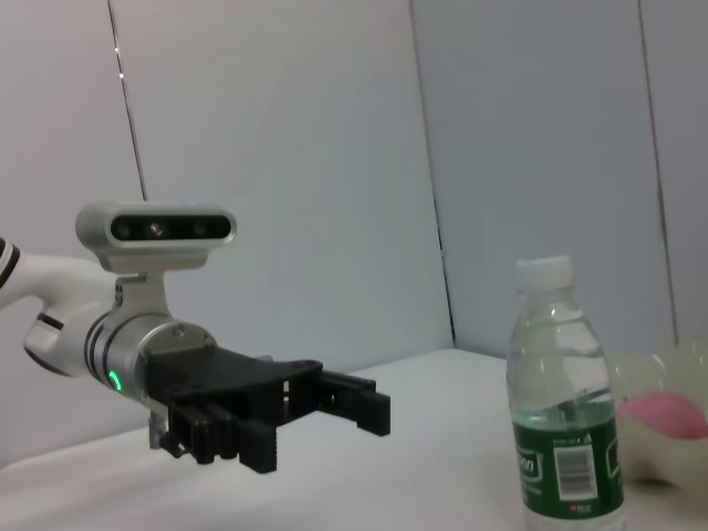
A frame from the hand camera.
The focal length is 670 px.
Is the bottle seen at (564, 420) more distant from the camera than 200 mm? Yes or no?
yes

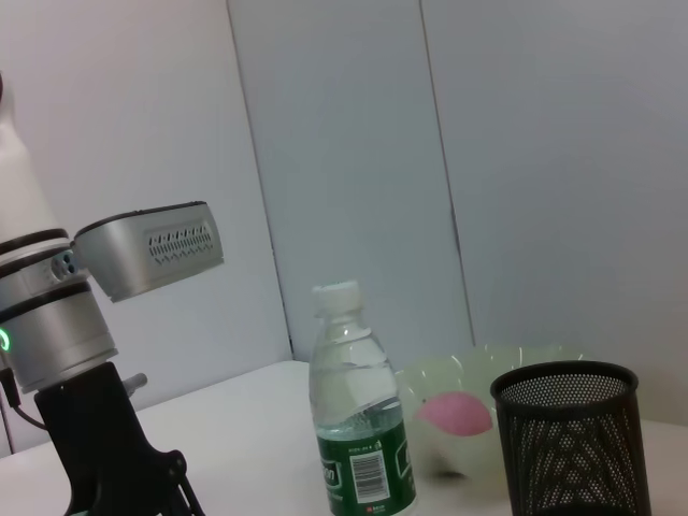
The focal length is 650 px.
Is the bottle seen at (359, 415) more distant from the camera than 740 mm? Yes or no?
no

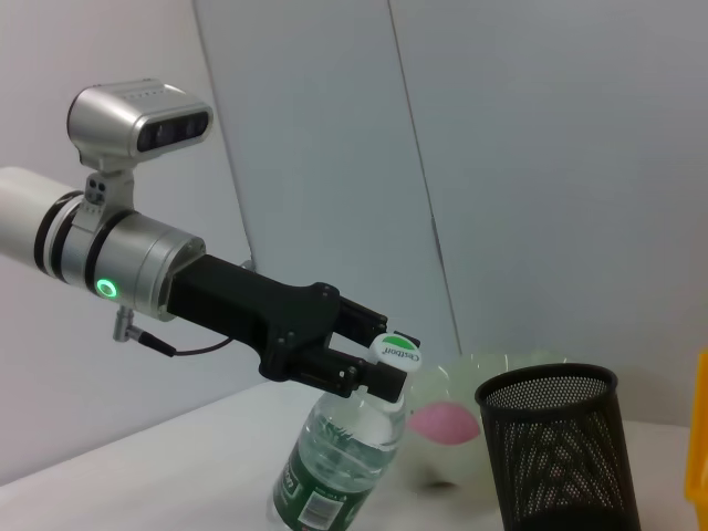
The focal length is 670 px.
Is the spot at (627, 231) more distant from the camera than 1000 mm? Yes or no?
no

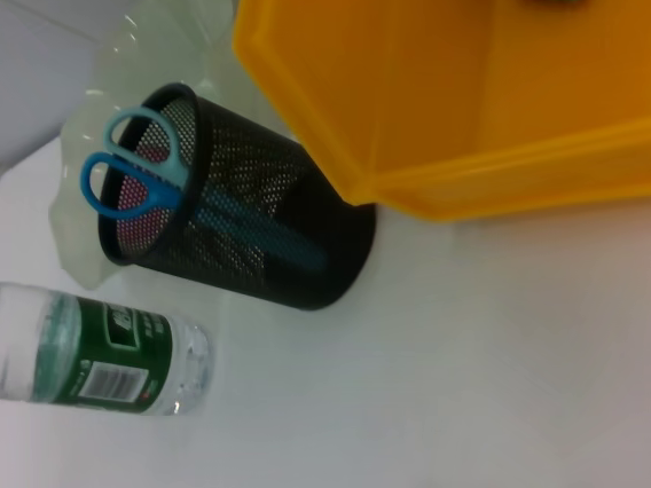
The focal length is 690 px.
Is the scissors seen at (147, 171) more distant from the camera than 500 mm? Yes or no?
no

